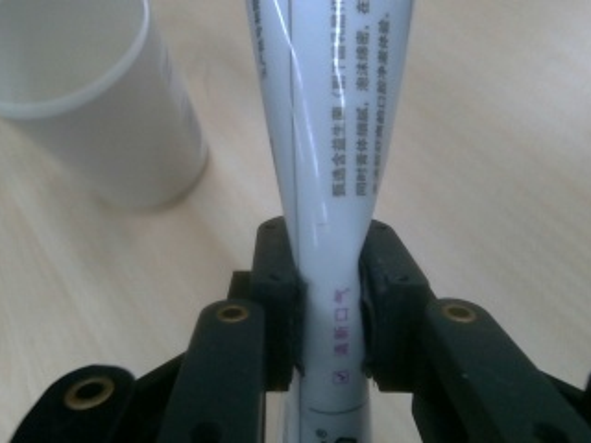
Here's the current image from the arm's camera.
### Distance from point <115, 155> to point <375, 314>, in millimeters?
about 149 mm

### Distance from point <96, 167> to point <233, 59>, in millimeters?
about 131 mm

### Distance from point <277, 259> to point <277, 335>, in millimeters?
about 15 mm

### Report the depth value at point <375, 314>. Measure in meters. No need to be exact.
about 0.08 m

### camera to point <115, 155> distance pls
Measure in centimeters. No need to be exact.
about 18 cm

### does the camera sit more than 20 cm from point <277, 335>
no

